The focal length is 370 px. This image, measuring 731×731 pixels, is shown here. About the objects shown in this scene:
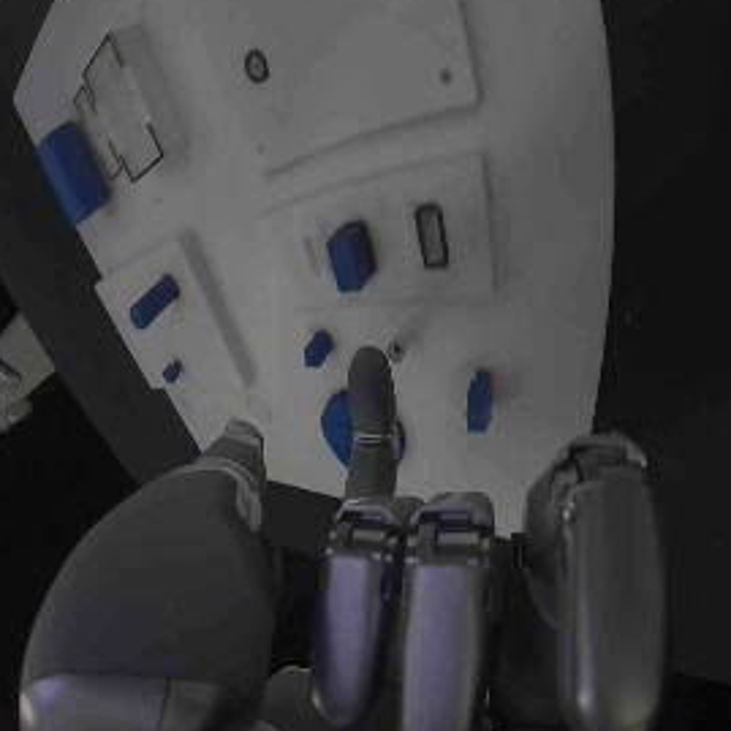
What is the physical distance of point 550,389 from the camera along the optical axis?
182 mm

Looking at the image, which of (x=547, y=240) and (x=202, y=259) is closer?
(x=547, y=240)

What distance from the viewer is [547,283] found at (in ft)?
0.516

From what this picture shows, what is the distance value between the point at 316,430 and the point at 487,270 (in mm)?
173

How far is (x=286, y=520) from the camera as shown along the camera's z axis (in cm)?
41.6

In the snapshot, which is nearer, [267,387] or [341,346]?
[341,346]

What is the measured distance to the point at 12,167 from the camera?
0.272 metres

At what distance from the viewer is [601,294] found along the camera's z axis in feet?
0.484

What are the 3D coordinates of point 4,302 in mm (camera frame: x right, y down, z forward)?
(-1351, -280, 996)

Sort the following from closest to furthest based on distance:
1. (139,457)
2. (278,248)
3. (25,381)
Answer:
(278,248), (139,457), (25,381)

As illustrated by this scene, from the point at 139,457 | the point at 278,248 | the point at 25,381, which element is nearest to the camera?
the point at 278,248

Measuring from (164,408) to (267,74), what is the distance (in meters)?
0.344

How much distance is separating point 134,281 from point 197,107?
0.450 feet

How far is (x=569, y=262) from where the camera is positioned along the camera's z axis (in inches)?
5.83

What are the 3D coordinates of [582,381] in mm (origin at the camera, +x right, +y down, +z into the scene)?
(108, 2, 171)

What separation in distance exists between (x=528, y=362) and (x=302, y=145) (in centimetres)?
13.4

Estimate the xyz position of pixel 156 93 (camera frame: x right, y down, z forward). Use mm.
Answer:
(-107, -127, 170)

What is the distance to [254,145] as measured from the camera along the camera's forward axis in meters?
0.170

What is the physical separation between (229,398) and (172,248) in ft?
0.415

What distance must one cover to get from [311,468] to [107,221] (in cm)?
24.5

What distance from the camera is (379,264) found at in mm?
181

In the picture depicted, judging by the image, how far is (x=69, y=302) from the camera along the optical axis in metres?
0.366

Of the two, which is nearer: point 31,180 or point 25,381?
point 31,180
